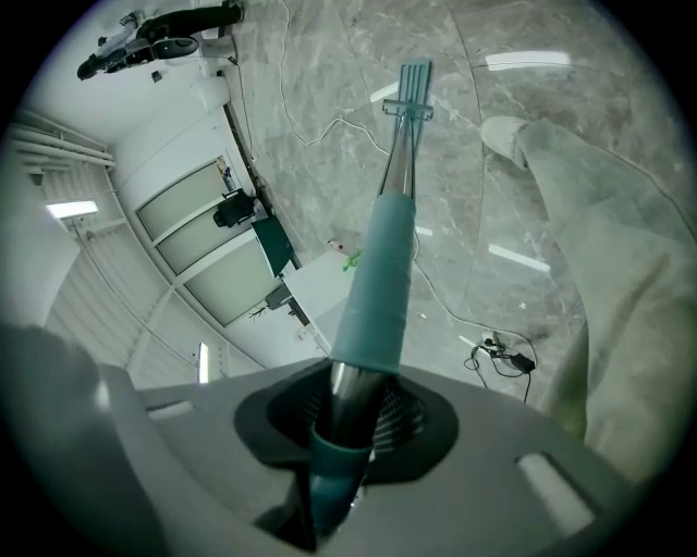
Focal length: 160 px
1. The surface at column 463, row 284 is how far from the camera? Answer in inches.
~25.1 in.
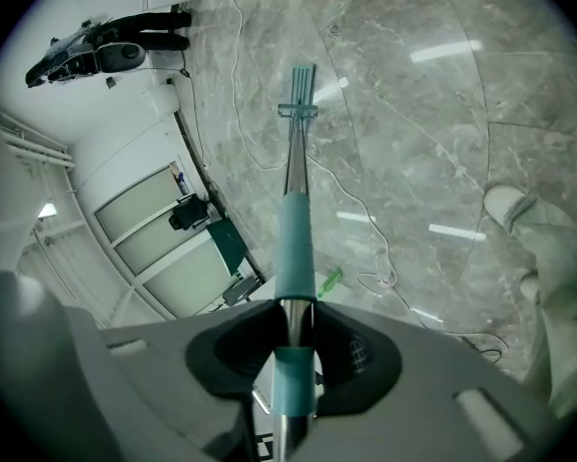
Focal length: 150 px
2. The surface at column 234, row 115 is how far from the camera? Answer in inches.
~36.0 in.
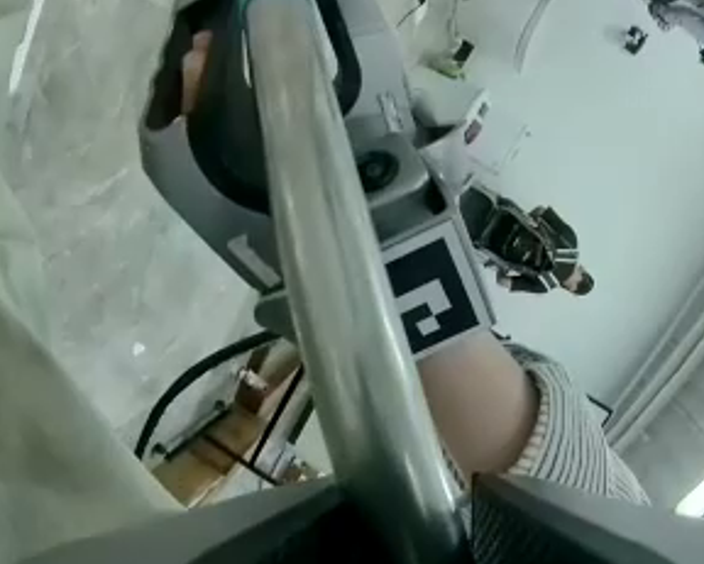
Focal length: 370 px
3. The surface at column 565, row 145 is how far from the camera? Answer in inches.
~86.9 in.
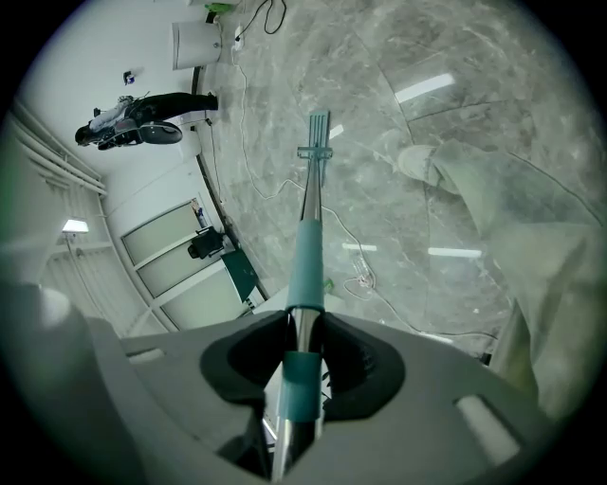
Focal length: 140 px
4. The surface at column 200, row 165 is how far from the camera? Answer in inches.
~108.7 in.
